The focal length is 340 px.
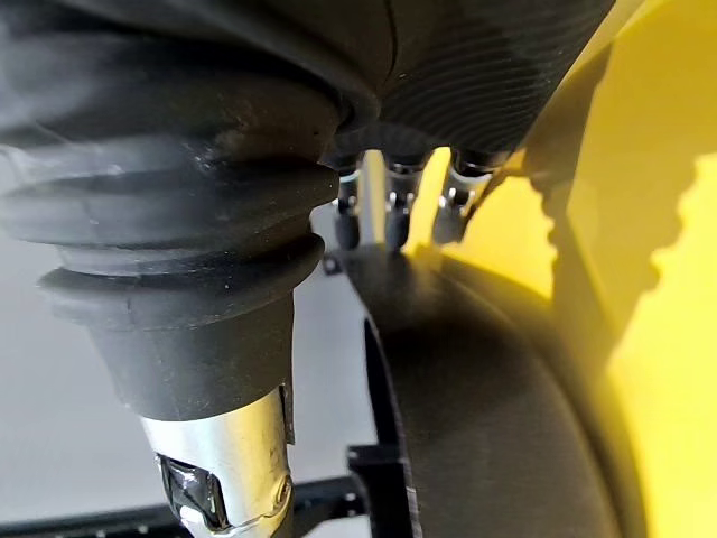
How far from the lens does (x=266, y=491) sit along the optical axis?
0.087 meters

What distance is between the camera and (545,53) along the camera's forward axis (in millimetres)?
71

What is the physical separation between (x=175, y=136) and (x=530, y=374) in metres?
0.133

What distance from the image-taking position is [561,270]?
150 millimetres

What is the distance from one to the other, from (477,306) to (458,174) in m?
0.058

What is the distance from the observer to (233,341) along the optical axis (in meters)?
0.065

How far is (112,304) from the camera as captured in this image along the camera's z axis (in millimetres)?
54

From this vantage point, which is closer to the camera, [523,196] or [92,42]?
[92,42]

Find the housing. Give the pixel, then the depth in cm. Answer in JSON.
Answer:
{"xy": [482, 414], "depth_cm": 11.1}

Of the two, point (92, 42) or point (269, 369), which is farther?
point (269, 369)

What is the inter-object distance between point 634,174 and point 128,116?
14.3cm

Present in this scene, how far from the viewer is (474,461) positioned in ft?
0.332

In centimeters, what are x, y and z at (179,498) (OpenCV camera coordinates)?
(-4.0, 5.1, 7.9)

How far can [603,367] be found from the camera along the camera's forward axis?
0.451ft

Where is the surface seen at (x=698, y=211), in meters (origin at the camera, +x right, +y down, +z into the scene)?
(0.101, -0.020, 0.096)

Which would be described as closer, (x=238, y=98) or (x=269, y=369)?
(x=238, y=98)

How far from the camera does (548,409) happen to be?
11.8 cm

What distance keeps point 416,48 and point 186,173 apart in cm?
5.0
